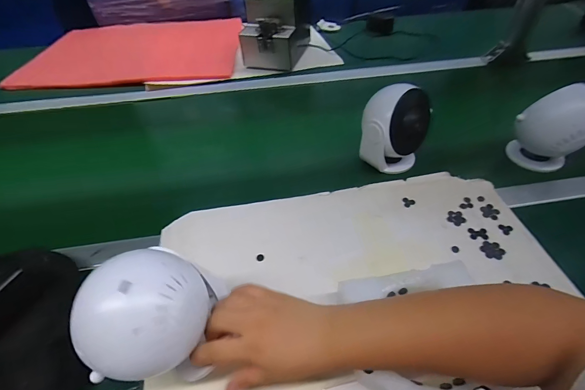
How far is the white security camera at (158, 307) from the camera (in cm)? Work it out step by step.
Edge pixels: (76, 294), (227, 294)
Actual size ≈ 12.9 cm
Size in the image = 227 - 76 = 151 px
Focal length ≈ 320 px
Distance = focal length · actual size / size in the image = 320 · 12.9 / 151 = 27.3 cm
